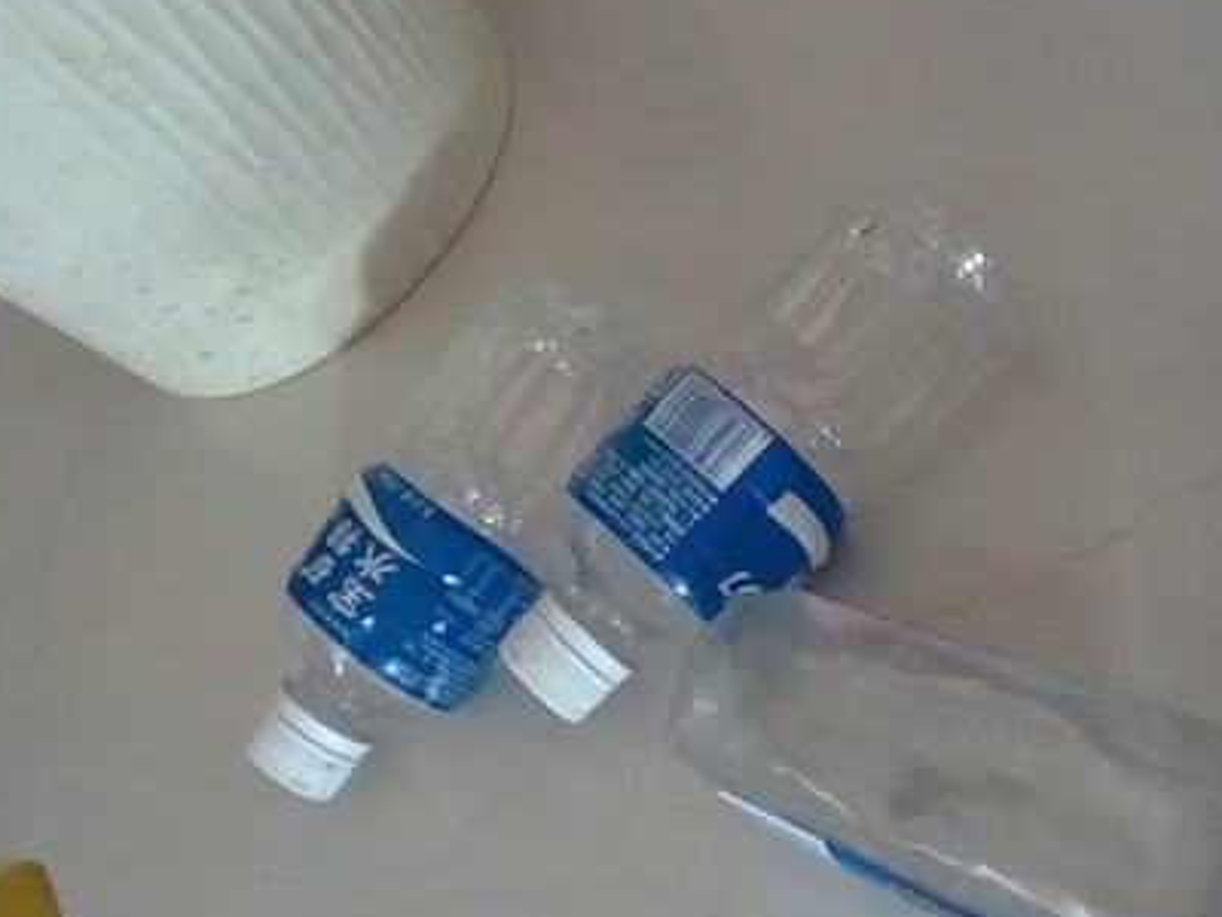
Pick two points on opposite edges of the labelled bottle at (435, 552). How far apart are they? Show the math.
True size ≈ 16.0 cm
Edge pixels: (285, 787), (593, 308)
Apparent size = sqrt((593 - 285)^2 + (787 - 308)^2) = 569 px
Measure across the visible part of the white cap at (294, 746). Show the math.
True size ≈ 2.9 cm
Edge pixels: (259, 723), (344, 778)
Apparent size = sqrt((344 - 259)^2 + (778 - 723)^2) = 101 px
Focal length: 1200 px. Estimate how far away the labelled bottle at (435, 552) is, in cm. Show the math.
Depth = focal length * true size / apparent size = 1200 * 16.0 / 569 = 33.7 cm
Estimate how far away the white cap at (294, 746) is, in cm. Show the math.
Depth = focal length * true size / apparent size = 1200 * 2.9 / 101 = 34.5 cm
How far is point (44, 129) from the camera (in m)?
0.364
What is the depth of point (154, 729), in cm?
42.7
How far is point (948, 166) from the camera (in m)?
0.376
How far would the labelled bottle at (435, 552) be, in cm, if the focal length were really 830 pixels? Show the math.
Depth = focal length * true size / apparent size = 830 * 16.0 / 569 = 23.3 cm
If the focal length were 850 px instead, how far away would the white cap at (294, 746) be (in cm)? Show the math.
Depth = focal length * true size / apparent size = 850 * 2.9 / 101 = 24.4 cm
